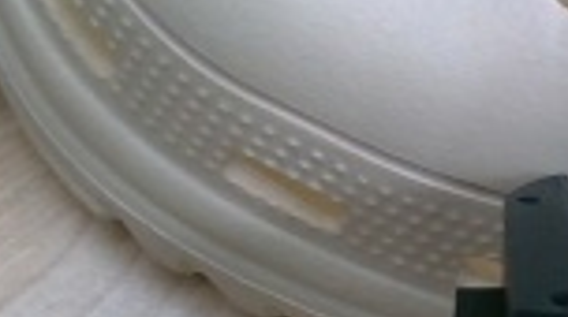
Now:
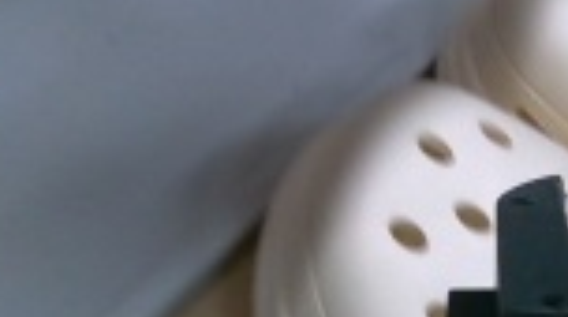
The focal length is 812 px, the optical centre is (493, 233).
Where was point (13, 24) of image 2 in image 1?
out of view
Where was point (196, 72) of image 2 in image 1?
out of view
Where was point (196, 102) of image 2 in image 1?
out of view
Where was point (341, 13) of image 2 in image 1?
out of view
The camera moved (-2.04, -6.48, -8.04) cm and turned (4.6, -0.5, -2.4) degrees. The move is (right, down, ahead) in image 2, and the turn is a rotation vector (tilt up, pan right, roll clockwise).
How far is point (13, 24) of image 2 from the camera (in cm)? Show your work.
Match in image 1: out of view, so can't triangulate
Depth by eye ≈ 24.0 cm
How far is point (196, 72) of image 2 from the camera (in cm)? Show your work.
Match in image 1: out of view, so can't triangulate
Depth by eye ≈ 25.3 cm
